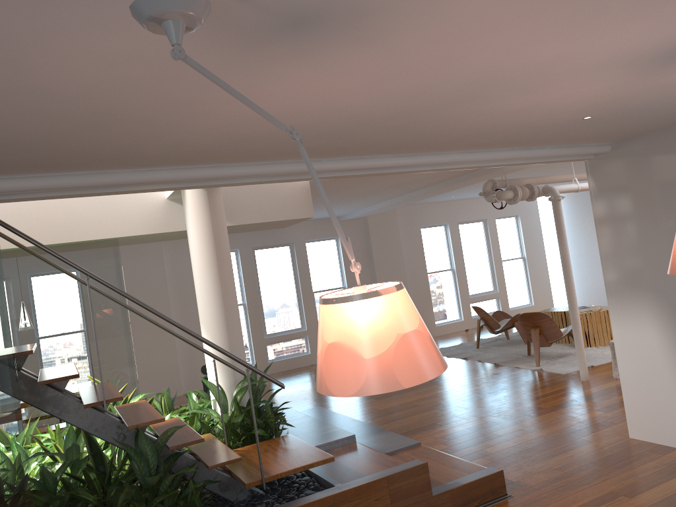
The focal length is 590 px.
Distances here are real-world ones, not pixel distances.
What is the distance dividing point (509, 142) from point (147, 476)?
2933 millimetres

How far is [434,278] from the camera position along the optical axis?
12.5m

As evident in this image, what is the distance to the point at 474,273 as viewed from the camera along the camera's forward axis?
42.6ft

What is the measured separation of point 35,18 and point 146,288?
883cm

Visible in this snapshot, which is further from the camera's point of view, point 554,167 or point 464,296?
point 464,296

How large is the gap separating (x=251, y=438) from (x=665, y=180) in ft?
11.8

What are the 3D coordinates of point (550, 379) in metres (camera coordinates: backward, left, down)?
(-7.04, -2.55, 1.52)

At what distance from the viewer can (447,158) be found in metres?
3.84

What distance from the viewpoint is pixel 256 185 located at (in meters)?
5.82

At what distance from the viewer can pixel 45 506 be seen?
320 centimetres

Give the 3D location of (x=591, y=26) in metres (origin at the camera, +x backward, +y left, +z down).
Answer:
(-1.90, -0.82, -0.74)

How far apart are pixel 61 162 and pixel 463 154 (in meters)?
2.46

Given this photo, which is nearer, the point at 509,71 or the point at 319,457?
the point at 509,71

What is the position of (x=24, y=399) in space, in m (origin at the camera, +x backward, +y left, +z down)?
(-3.19, 1.71, 0.80)

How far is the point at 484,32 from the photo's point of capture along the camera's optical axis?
1809 millimetres

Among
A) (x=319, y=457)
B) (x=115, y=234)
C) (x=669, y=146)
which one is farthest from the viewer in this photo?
(x=115, y=234)

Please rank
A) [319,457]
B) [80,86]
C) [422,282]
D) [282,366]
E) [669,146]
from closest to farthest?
[80,86], [319,457], [669,146], [282,366], [422,282]

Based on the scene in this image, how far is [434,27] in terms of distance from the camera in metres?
1.71

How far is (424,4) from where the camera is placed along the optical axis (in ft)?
5.06

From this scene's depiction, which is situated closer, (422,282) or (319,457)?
(319,457)

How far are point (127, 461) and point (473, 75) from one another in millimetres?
3470

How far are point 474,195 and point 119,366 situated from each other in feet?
28.8

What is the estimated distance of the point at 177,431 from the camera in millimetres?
3605
